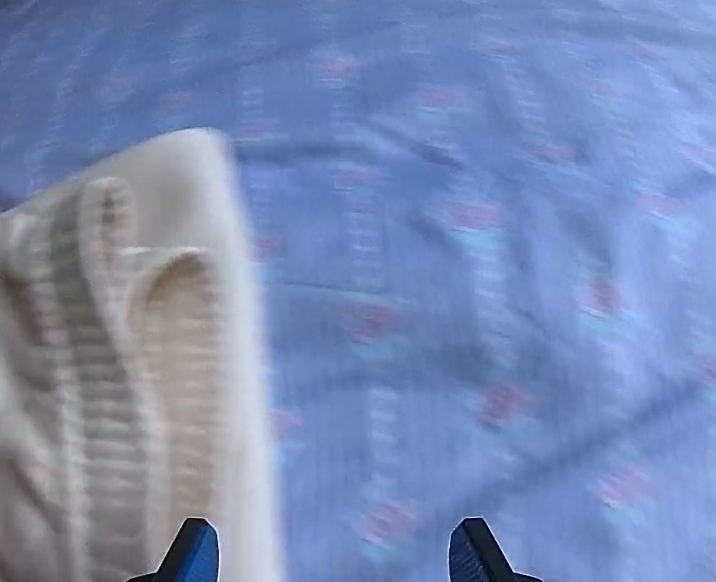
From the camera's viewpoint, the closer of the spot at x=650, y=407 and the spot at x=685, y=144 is the spot at x=650, y=407.
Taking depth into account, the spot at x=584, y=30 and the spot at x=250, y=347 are 28 cm apart.
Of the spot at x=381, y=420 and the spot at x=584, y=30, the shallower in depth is the spot at x=381, y=420.
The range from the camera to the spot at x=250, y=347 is 21 cm.
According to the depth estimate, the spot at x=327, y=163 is 26 cm from the camera.
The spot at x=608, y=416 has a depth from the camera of 19 cm.
